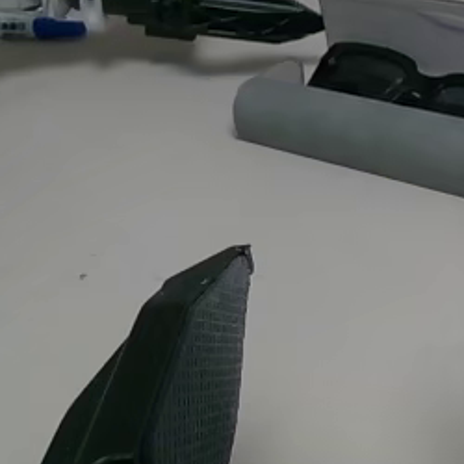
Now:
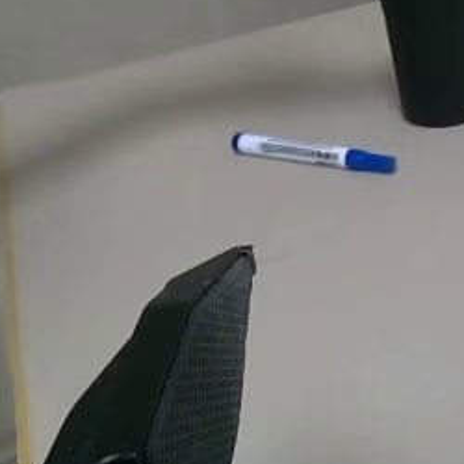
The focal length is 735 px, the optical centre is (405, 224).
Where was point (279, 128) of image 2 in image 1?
out of view
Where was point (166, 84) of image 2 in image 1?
out of view
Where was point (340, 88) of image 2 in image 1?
out of view
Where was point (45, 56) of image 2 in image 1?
out of view
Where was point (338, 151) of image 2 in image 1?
hidden
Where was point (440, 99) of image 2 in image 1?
out of view
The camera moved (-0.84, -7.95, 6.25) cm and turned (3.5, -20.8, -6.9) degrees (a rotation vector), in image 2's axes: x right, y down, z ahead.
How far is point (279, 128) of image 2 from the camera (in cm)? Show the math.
Match in image 1: out of view, so can't triangulate
Depth ≈ 56.8 cm
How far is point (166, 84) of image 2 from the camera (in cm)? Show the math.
Match in image 1: out of view, so can't triangulate
Depth ≈ 68.3 cm
